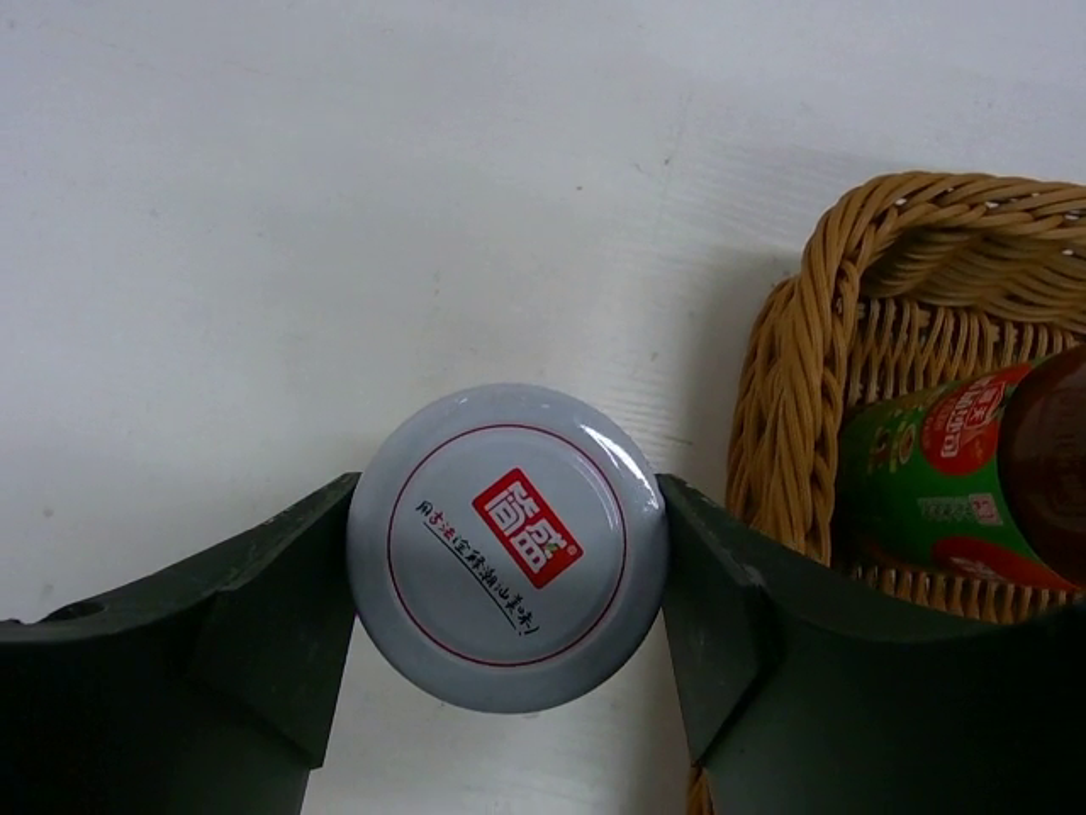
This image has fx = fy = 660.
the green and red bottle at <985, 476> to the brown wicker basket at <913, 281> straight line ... 92 millimetres
